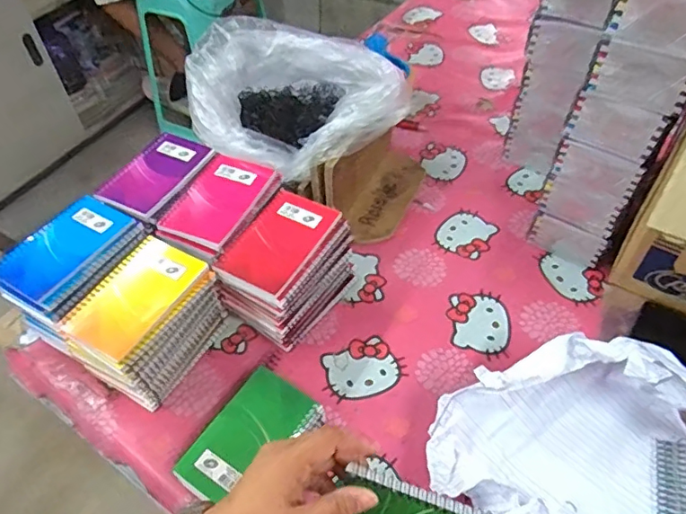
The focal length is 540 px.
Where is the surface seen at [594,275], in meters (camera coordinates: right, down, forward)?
(0.320, 0.023, 0.680)

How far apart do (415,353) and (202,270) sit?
0.844ft

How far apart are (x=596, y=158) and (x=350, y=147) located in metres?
0.282

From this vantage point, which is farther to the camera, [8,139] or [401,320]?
[8,139]

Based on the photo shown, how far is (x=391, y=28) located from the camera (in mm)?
1056

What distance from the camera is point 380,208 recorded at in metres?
0.757

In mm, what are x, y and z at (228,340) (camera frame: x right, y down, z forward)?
(-136, 99, 635)

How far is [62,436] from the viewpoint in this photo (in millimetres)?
1311

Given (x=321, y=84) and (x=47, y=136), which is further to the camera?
(x=47, y=136)

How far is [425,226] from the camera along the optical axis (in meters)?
0.743

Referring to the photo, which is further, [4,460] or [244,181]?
[4,460]

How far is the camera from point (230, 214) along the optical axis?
0.613 meters

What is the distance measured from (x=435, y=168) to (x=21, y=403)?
1227 mm

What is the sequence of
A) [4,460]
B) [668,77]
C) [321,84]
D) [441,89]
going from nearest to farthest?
[668,77] → [321,84] → [441,89] → [4,460]

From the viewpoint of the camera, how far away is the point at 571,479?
20.63 inches

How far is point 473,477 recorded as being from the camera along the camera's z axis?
0.484m

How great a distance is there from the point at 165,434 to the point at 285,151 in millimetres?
363

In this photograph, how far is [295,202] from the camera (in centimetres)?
62.0

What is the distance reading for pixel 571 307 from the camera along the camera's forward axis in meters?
0.651

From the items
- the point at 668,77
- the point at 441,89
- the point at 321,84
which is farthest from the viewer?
the point at 441,89

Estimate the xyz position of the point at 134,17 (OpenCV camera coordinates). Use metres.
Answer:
(-0.639, -0.733, 1.640)

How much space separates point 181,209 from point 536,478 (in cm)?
47.0

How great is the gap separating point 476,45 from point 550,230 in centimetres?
51.0
